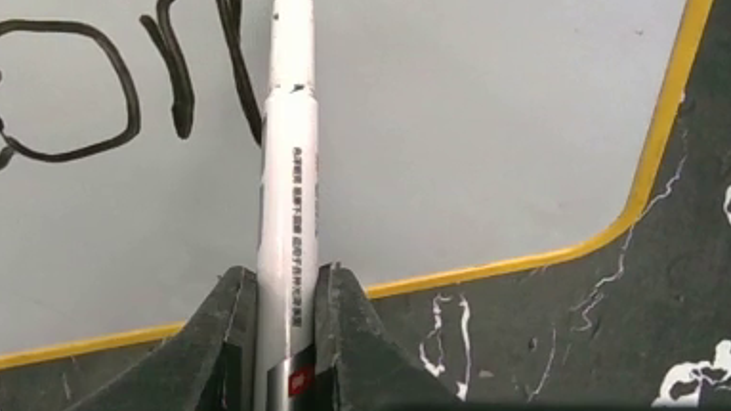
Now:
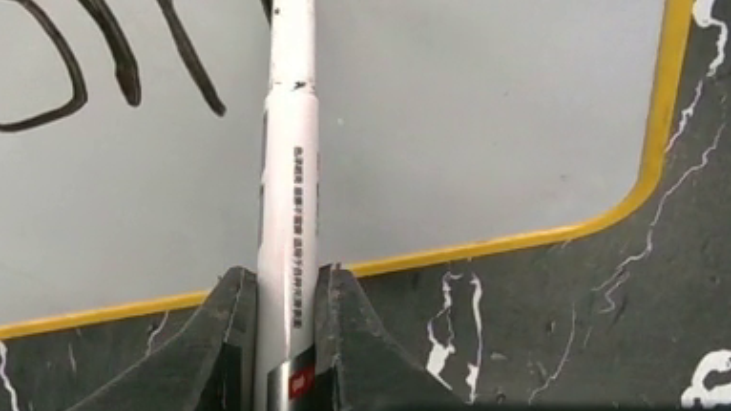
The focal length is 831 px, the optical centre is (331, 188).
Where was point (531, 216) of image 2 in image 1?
[528, 242]
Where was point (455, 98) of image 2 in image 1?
[479, 133]
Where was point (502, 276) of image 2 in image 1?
[488, 298]
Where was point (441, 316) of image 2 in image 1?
[432, 337]
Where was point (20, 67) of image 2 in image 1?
[80, 100]
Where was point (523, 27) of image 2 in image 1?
[549, 71]
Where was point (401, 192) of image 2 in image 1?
[416, 220]
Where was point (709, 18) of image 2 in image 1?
hidden
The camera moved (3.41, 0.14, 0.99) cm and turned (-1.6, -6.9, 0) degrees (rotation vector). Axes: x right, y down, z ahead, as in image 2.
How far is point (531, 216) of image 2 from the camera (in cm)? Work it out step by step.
Match in image 1: (528, 242)
Lens distortion: small
With the camera's turn undone = (528, 242) rotated by (1.6, 6.9, 0) degrees = (637, 220)
Disparity in x = 637 - 531 = 106 px
Pixels from centre = 637 - 331 = 306 px
Depth = (focal length * move right - pixels from centre * move ahead) / disparity = (831 * 3.41 - 306 * 0.99) / 106 = (2833.71 - 302.94) / 106 = 2530.77 / 106 = 23.9 cm
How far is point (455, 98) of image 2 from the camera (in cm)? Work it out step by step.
Match in image 1: (479, 133)
Lens distortion: small
With the camera's turn undone = (479, 133) rotated by (1.6, 6.9, 0) degrees = (586, 108)
Disparity in x = 586 - 455 = 131 px
Pixels from centre = 586 - 331 = 255 px
Depth = (focal length * move right - pixels from centre * move ahead) / disparity = (831 * 3.41 - 255 * 0.99) / 131 = (2833.71 - 252.45) / 131 = 2581.26 / 131 = 19.7 cm
